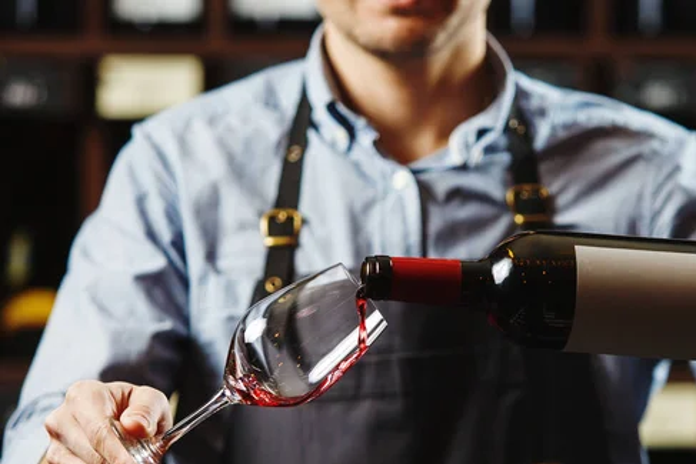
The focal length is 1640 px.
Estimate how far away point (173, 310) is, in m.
1.284
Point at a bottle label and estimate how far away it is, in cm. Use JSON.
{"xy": [656, 303], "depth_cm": 97.7}
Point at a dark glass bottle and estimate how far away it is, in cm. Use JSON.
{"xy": [602, 291], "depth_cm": 97.8}
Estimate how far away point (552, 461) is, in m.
1.284
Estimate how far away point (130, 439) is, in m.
0.977
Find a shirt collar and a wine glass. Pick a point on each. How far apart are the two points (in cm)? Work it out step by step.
Shirt collar: at (362, 130), depth: about 132.5 cm
Wine glass: at (279, 356), depth: about 101.6 cm
Gap across the image: about 17.3 cm
Depth gap = 132.5 - 101.6 = 30.9 cm
Distance = sqrt(gap across the image^2 + depth gap^2) = sqrt(17.3^2 + 30.9^2) = 35.4 cm
